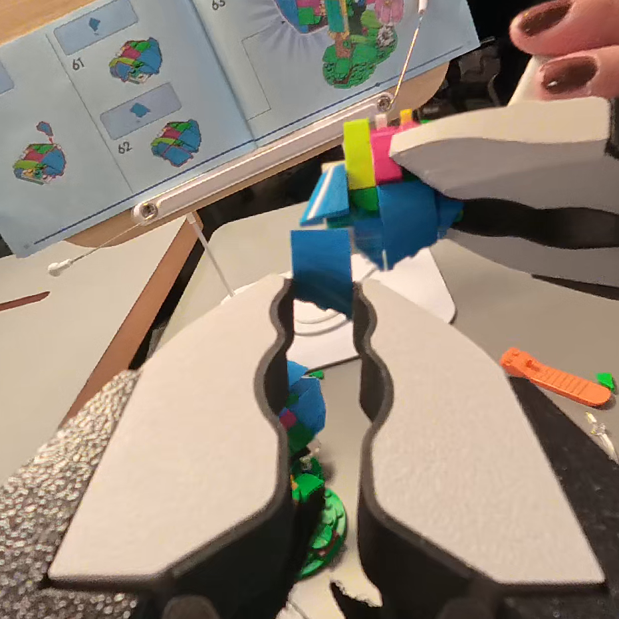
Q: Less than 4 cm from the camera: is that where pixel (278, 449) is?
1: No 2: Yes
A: 1: No
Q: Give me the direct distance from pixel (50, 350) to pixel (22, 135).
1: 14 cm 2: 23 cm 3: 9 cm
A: 2: 23 cm
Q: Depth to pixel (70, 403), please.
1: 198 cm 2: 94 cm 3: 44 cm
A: 3: 44 cm
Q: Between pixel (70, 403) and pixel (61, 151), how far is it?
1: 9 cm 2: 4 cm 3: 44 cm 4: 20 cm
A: 4: 20 cm
